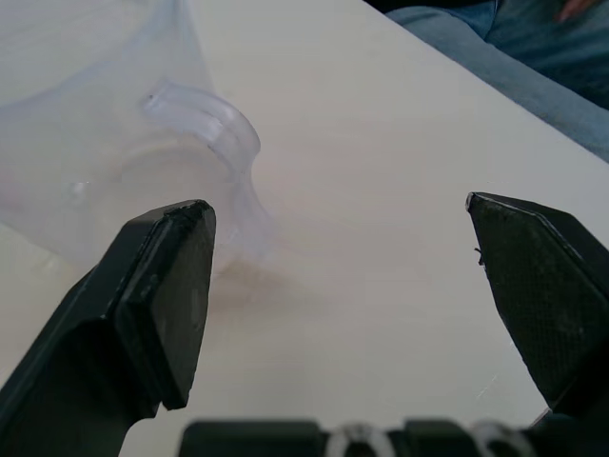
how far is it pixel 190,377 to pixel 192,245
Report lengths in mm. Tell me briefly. Between pixel 190,377 and pixel 192,245, the distance is 26 mm.
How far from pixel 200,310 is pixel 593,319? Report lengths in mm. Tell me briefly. As the crow flies, pixel 593,319 to pixel 200,310 is 72 mm.
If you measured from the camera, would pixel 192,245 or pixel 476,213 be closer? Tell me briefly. Out of pixel 192,245 and pixel 476,213, closest to the camera is pixel 192,245.
